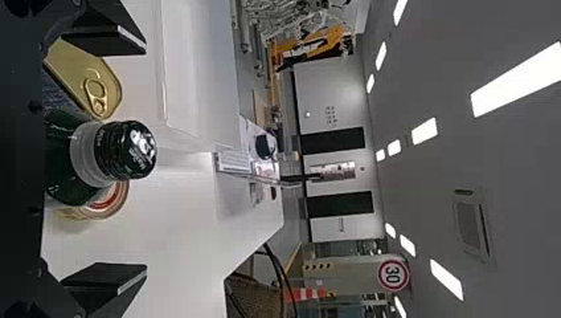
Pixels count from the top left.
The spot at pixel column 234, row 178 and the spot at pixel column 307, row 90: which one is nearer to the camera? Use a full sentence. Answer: Depth-wise, of the spot at pixel column 234, row 178 and the spot at pixel column 307, row 90, the nearer is the spot at pixel column 234, row 178.
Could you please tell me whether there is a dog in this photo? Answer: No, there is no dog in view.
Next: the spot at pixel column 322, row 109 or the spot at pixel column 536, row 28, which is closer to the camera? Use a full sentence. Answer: Comparing the spot at pixel column 322, row 109 with the spot at pixel column 536, row 28, the nearer to the camera is the spot at pixel column 536, row 28.
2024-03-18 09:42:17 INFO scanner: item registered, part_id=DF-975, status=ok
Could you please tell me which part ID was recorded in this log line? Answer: DF-975
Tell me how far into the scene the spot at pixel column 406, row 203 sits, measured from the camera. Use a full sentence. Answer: The scene depth at the spot at pixel column 406, row 203 is 6.22 metres.
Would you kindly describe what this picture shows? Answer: It is a sideways view of an indoor workspace, with black gripper fingers near a dark green bottle and a gold pull-tab can on a white surface, and a long room with ceiling lights beyond.
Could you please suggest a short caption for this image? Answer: Gripper approaching a bottle, seen sideways
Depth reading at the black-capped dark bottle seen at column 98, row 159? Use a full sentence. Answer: Relative to the camera, the black-capped dark bottle seen at column 98, row 159 sits at a depth of 0.17 metres.
